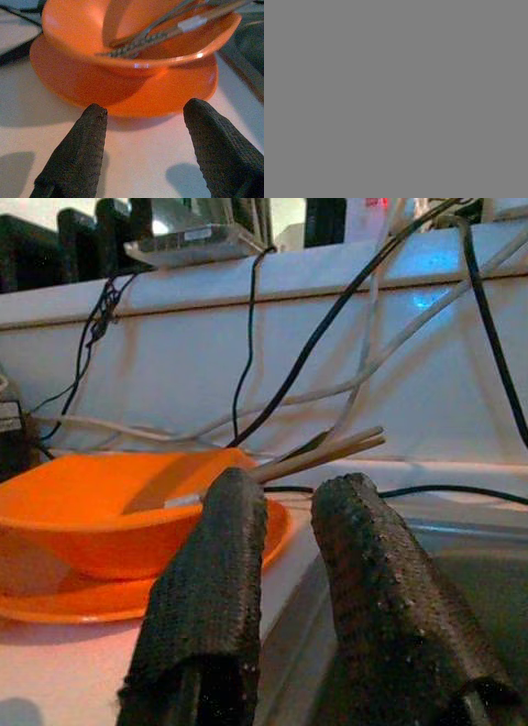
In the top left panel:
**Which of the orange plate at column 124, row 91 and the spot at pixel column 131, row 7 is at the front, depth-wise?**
The orange plate at column 124, row 91

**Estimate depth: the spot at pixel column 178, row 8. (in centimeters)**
19.7 cm

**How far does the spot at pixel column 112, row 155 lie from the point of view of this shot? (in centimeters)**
13.4 cm

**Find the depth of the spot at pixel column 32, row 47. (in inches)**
7.4 in

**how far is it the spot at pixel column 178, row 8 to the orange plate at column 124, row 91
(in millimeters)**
121 mm

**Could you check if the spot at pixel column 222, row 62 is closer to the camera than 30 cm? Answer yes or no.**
Yes

